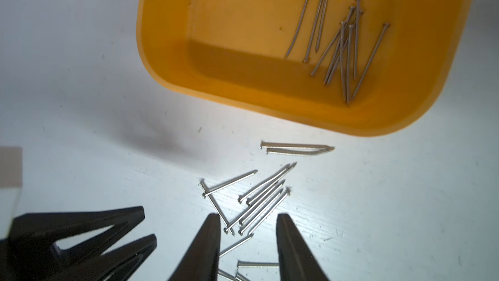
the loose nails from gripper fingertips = 5 inches
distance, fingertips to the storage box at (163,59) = 6 inches
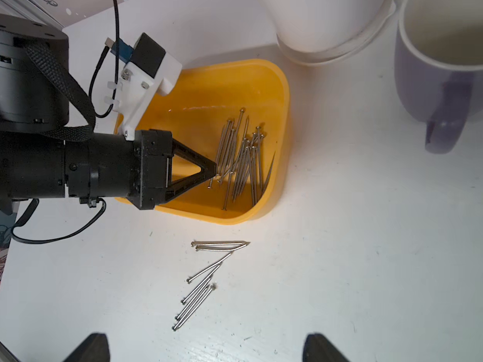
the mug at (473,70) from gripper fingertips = 8 inches
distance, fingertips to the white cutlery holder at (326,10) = 10 inches
